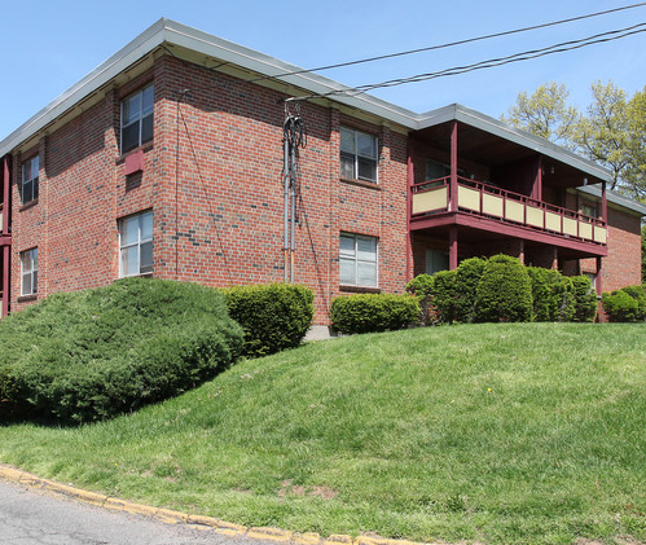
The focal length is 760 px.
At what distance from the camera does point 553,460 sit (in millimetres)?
7384

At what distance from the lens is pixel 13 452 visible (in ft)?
35.1

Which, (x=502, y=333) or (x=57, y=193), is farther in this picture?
(x=57, y=193)

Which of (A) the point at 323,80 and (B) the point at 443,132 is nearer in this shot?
(A) the point at 323,80

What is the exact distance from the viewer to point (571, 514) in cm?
633

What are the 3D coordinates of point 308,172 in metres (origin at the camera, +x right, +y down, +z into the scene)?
(-0.35, -2.42, 18.17)

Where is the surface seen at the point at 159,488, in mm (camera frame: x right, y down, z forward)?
(-1771, 2322, 8295)

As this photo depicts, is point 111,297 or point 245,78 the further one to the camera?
point 245,78

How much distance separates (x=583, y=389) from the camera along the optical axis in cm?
911

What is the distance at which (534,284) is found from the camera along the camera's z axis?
760 inches

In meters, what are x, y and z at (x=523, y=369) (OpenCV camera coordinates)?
(2.61, 1.25, 10.25)

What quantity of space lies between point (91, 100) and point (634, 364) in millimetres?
14036

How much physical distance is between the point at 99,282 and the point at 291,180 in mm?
5282

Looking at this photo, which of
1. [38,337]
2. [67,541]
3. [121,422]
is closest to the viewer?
[67,541]

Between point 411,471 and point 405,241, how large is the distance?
13.8 meters

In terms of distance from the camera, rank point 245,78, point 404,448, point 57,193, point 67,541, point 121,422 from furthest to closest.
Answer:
point 57,193 → point 245,78 → point 121,422 → point 404,448 → point 67,541

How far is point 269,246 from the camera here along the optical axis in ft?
56.6

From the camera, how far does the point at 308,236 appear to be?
18141mm

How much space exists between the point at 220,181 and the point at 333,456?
9.14m

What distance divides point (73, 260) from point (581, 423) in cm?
1471

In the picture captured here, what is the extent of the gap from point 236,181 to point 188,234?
1.77 metres

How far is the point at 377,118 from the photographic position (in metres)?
20.2

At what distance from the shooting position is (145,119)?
16622mm
